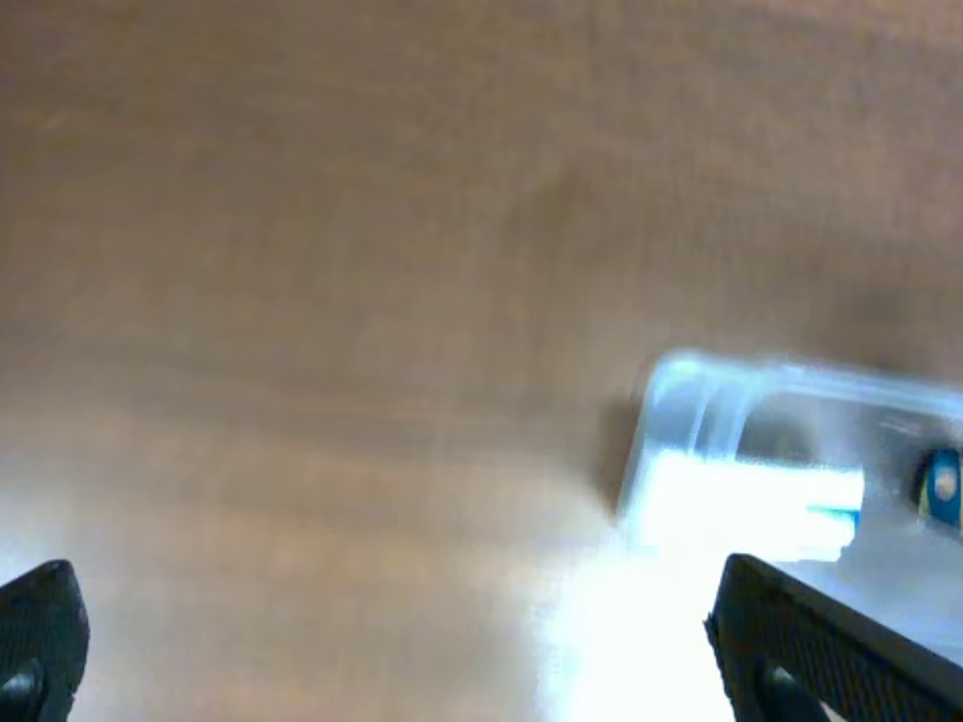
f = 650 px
* **the container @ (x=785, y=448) camera range:** 39.2 cm
* **sideways alignment to the container:** 23.0 cm to the right
